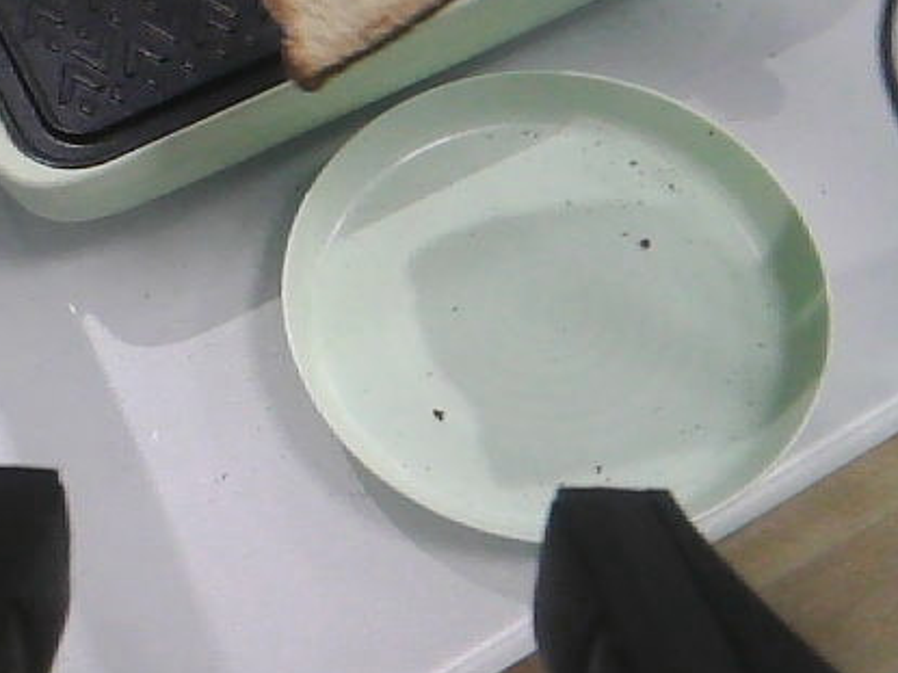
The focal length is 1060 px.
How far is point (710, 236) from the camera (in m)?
0.388
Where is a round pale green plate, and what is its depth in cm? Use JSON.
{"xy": [550, 284], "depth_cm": 38.3}
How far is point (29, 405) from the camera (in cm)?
37.9
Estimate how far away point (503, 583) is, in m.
0.340
